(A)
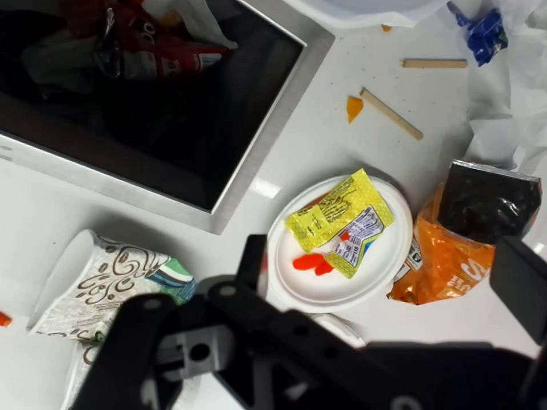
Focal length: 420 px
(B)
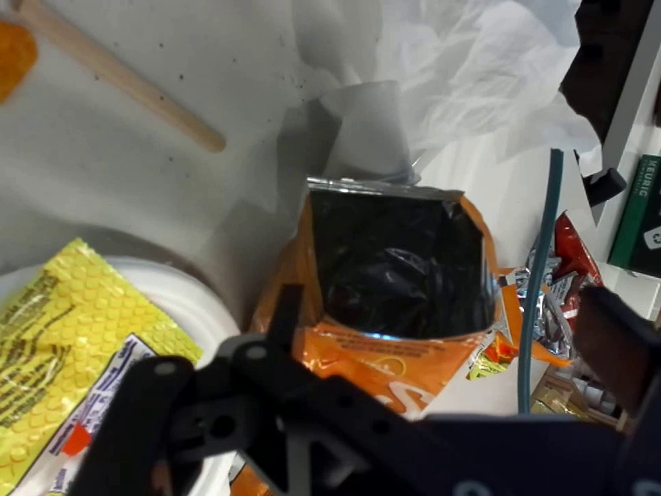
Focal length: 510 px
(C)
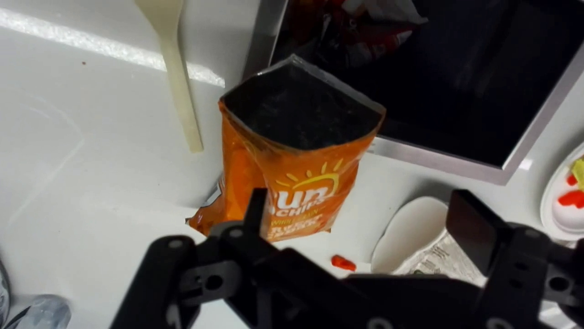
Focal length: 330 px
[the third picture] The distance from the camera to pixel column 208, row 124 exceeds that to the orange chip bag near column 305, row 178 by 7.3 cm.
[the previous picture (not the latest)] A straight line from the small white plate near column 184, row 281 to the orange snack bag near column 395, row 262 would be 7.6 cm long.
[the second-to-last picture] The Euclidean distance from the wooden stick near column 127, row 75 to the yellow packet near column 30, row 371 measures 9.3 cm.
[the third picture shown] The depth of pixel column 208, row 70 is 24.5 cm.
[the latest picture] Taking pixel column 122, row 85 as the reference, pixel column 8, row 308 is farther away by 6.5 cm.
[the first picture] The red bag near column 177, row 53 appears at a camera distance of 55.3 cm.
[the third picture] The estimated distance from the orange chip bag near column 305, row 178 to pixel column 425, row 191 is 19.1 cm.
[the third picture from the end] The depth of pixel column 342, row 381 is 7.4 cm.
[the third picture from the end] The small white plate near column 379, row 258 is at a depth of 41.3 cm.
